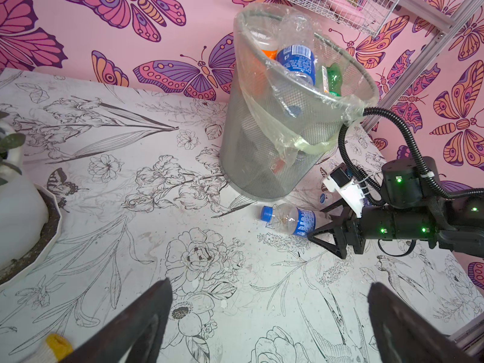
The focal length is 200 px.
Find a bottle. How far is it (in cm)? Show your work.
Position in the image: (295, 221)
Endpoints: (291, 233), (298, 207)
Apparent size = √((298 − 291)² + (233 − 207)²) = 27 px
Actual size ≈ 5.6 cm
Depth = focal length × actual size / apparent size = 200 × 5.6 / 27 = 41.5 cm
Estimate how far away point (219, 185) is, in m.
0.471
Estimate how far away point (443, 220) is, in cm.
28.7
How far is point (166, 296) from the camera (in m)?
0.088
